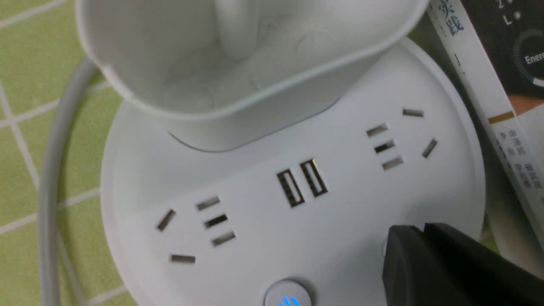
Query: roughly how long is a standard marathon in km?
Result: About 42.2 km
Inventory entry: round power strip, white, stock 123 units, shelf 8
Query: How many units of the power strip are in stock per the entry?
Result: 123 units
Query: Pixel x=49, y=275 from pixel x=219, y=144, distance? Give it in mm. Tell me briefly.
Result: Looks like 85 millimeters.
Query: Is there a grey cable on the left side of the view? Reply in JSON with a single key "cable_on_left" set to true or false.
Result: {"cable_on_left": true}
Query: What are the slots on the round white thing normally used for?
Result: Plugging in electrical devices
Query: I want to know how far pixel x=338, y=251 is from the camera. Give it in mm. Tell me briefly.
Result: That's 124 millimeters.
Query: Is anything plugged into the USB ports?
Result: No, they're empty.
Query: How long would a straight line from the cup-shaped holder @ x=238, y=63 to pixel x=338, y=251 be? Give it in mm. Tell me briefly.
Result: My estimate is 71 millimeters.
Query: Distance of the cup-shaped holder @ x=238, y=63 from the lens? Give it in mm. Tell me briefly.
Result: Approximately 131 millimeters.
